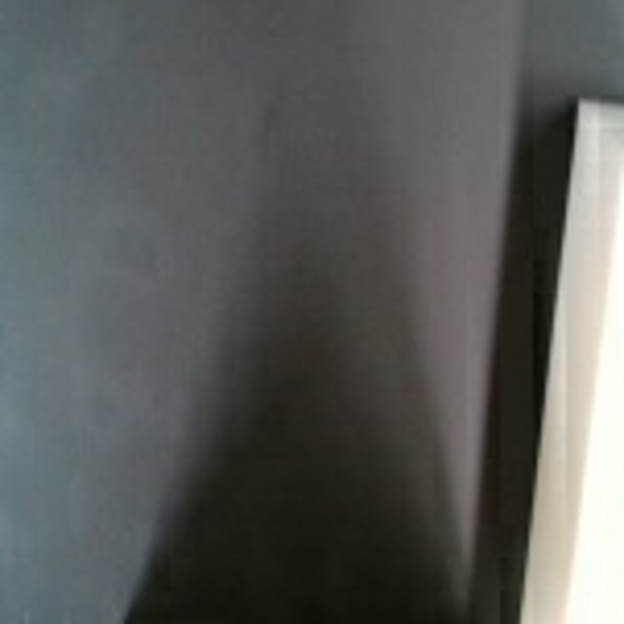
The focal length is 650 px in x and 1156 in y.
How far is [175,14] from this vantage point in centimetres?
17.6

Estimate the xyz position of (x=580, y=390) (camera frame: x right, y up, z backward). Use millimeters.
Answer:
(73, -12, -175)

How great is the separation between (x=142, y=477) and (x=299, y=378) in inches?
2.01

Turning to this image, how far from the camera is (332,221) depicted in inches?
7.36

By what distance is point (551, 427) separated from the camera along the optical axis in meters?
0.19

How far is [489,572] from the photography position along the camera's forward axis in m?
0.21

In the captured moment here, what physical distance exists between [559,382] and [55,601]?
160 mm

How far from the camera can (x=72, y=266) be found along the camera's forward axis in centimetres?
18.8

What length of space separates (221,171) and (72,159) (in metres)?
0.04

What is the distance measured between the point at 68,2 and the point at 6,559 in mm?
99

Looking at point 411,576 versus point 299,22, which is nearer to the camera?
point 299,22

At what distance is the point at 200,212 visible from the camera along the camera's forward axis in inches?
7.31

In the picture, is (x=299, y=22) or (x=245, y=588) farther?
(x=245, y=588)

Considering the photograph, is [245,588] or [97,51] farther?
[245,588]

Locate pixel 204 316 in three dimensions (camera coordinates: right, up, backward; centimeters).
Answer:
(-3.1, -0.1, -19.1)

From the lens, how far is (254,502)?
203mm

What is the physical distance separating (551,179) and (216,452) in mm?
109

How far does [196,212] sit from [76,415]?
0.167 ft

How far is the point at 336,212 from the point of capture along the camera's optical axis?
0.612ft

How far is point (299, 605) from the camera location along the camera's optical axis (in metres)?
0.21

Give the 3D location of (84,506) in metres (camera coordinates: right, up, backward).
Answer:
(-0.069, -0.033, -0.202)
